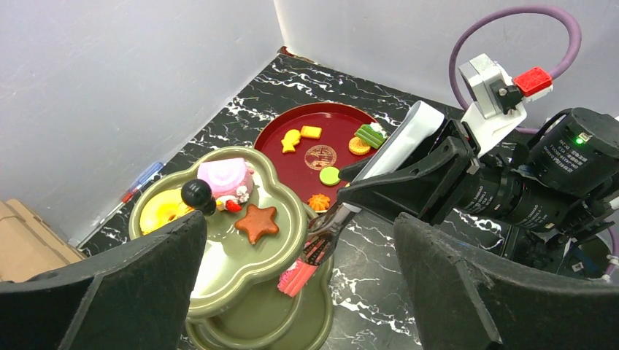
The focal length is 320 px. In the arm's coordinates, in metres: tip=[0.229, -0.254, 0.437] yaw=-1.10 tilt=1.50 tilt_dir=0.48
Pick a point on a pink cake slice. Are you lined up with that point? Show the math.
Pink cake slice: pixel (226, 174)
Where the gripper would land, going straight down: (325, 346)
Error right in the image ≈ -0.097 m
Error up in the image ≈ 0.139 m
Image right, in the arm's axes = (cos(yaw), sin(yaw)) = (cos(-1.10), sin(-1.10)) = (0.454, -0.891)
Image up, in the arm's axes = (-sin(yaw), cos(yaw)) = (0.891, 0.454)
Move = error right · image right + error up · image up = -0.097 · (0.454, -0.891) + 0.139 · (0.891, 0.454) = (0.080, 0.150) m
Target = tip + move = (0.229, -0.254) + (0.080, 0.150) = (0.309, -0.104) m
Distance to move = √(0.080² + 0.150²) = 0.170 m
Lined up (within 0.02 m)? 0.170 ≥ 0.02, so no
